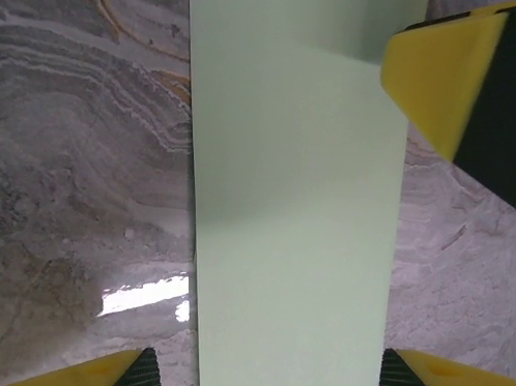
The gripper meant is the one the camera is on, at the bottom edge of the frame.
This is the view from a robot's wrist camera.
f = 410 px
Before approaching the pale green paper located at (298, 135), the arm must first move 9 millimetres right and 40 millimetres up.
Along the gripper's pointing direction, the pale green paper lies ahead of the fingertips by 59 millimetres.
